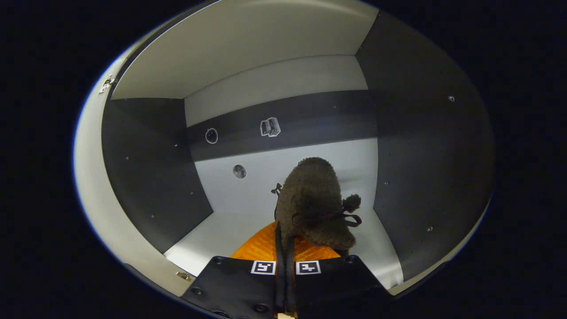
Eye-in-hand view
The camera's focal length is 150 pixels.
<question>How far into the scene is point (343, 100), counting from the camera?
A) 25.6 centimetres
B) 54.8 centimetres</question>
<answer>A) 25.6 centimetres</answer>
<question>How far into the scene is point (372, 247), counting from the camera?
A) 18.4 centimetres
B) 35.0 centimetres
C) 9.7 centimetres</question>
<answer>A) 18.4 centimetres</answer>
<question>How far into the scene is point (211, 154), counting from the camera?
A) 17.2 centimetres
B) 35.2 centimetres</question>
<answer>B) 35.2 centimetres</answer>
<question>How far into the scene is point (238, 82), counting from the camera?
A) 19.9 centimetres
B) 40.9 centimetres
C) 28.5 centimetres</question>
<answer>C) 28.5 centimetres</answer>
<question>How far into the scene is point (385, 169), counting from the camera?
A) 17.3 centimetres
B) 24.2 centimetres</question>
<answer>B) 24.2 centimetres</answer>
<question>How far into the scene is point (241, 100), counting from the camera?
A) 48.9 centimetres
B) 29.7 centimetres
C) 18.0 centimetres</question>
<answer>B) 29.7 centimetres</answer>
